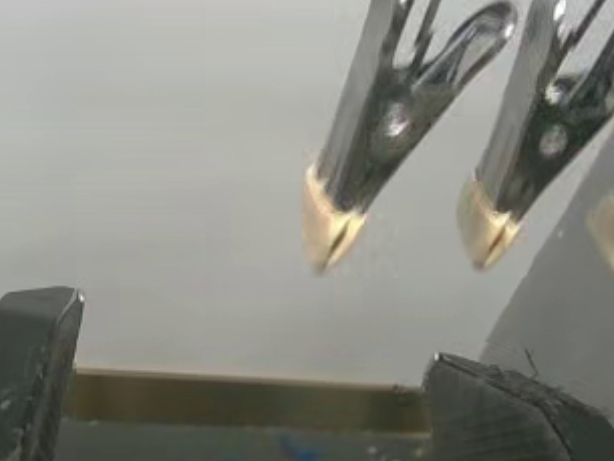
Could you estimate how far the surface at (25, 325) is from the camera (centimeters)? 7.9 centimeters.
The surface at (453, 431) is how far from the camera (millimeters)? 102 millimeters.
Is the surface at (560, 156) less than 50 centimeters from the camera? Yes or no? Yes.
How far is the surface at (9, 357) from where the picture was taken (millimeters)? 73 millimeters.
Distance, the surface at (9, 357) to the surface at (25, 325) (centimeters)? 0.6 centimeters.
